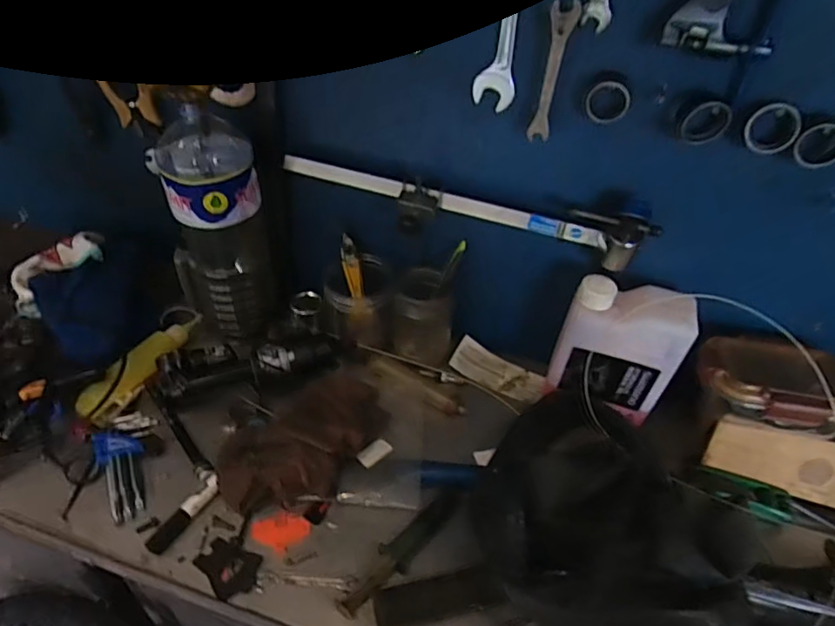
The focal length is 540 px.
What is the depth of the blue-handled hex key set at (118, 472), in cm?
57.1
